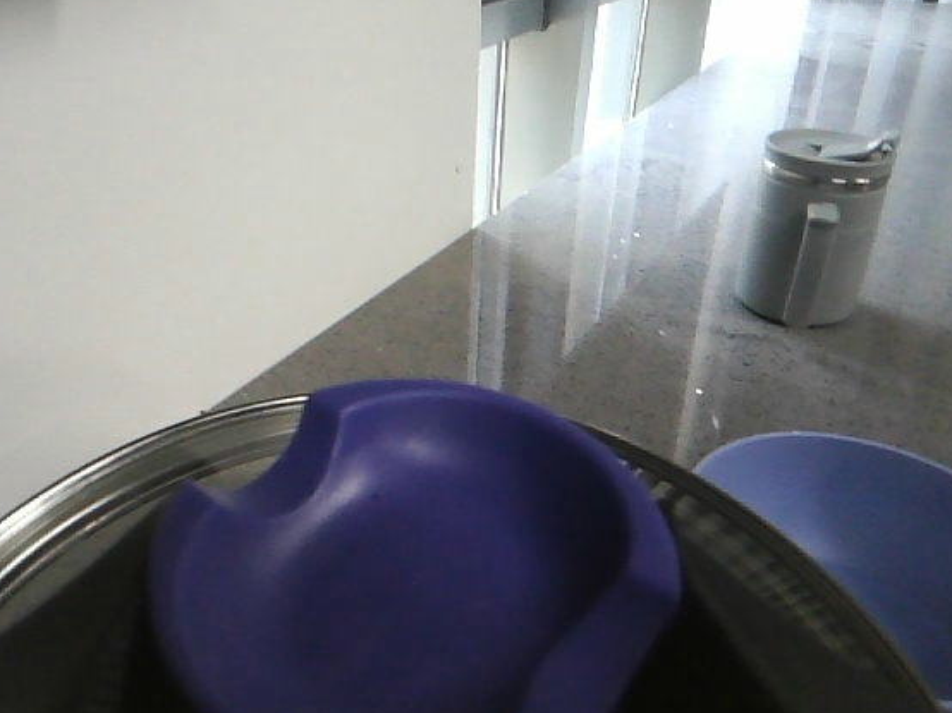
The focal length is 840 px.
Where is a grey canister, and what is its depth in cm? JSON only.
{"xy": [822, 186], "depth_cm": 58.7}
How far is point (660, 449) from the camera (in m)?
0.510
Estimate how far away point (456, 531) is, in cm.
9.7
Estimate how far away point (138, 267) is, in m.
0.447
